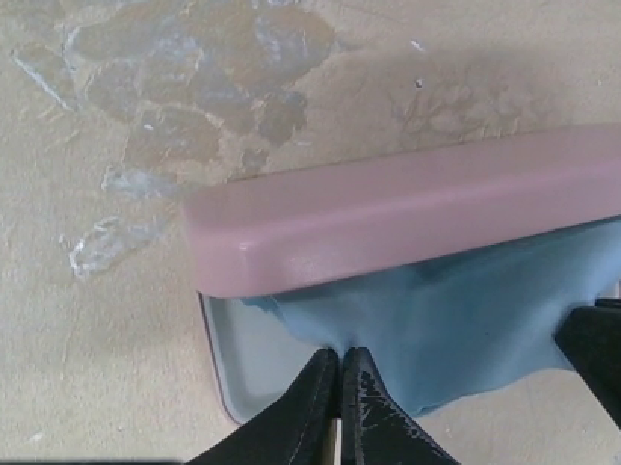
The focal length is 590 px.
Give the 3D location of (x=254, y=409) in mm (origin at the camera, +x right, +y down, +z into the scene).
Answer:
(-19, 63, 207)

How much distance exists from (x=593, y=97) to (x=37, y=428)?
0.237 m

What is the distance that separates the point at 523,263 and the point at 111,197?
0.127 meters

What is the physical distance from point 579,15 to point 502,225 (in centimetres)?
14.5

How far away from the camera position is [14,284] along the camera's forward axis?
188 millimetres

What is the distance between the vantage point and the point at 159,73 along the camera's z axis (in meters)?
0.194

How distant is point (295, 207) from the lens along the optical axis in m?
0.134

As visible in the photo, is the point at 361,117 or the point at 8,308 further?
the point at 361,117

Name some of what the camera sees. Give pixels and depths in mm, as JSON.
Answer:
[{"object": "light blue cloth", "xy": [475, 323], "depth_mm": 151}]

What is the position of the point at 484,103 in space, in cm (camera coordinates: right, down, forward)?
(6.7, -4.9, 22.1)

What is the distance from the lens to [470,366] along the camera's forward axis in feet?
0.500

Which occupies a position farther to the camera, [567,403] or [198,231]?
[567,403]

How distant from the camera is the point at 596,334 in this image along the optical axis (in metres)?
0.133

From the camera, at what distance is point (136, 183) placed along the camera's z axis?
0.639ft

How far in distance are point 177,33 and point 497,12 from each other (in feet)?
0.386

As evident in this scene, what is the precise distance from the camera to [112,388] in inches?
7.73

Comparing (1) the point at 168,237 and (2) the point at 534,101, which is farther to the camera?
(2) the point at 534,101

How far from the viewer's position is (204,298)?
7.91 inches
